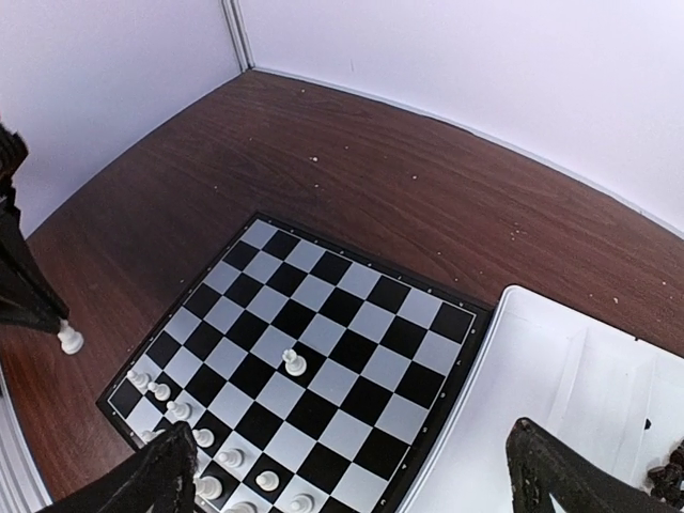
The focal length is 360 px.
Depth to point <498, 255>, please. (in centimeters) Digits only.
36.0
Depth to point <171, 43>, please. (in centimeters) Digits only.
58.8
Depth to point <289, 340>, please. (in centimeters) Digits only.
31.0
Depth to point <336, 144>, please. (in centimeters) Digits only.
49.9
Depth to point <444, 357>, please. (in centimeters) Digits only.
28.7
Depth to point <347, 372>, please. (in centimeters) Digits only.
28.8
